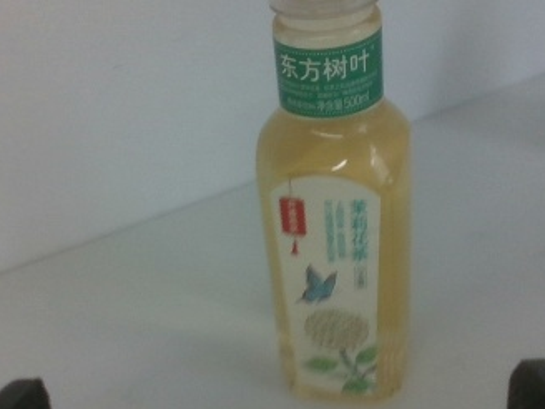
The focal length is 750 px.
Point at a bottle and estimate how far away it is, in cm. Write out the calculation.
Location: (333, 140)
Edge pixels: (256, 167), (407, 167)
Span in pixels = 407 - 256 = 151 px
Actual span ≈ 5.9 cm
Distance = focal length × actual span / span in pixels = 750 × 5.9 / 151 = 29.3 cm
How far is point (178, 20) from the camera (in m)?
0.450
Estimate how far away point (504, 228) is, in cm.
45.8
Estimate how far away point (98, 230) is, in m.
0.502
